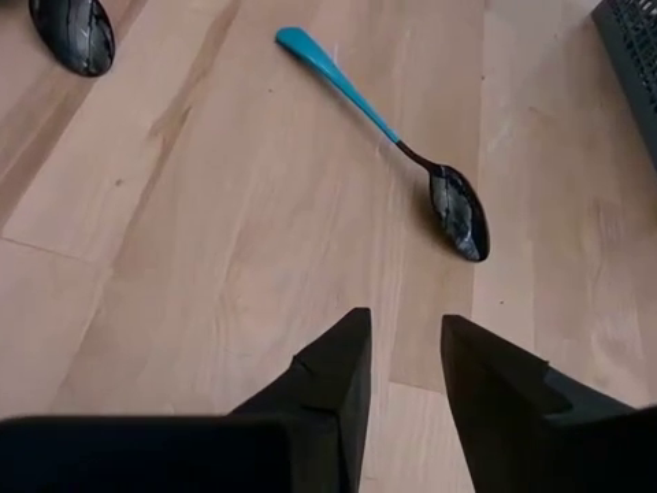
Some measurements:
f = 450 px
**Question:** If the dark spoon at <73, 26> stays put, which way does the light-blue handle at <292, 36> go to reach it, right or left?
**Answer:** left

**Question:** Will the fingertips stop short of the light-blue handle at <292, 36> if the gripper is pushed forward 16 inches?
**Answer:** no

